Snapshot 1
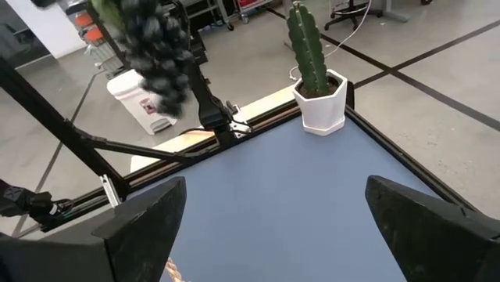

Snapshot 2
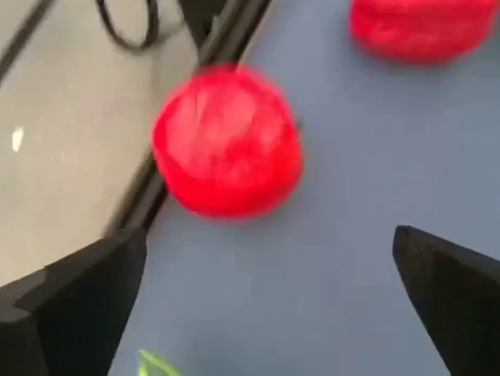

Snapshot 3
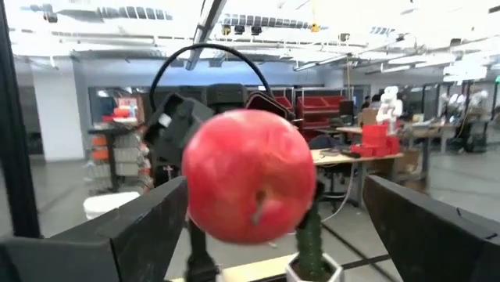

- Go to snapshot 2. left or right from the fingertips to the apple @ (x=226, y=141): left
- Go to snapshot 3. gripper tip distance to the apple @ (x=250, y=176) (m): 0.02
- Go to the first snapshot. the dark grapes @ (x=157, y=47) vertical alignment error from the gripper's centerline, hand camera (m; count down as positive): -0.06
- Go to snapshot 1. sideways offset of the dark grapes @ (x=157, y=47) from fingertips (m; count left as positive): 0.11
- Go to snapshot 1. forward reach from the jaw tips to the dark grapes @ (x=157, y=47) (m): 0.19
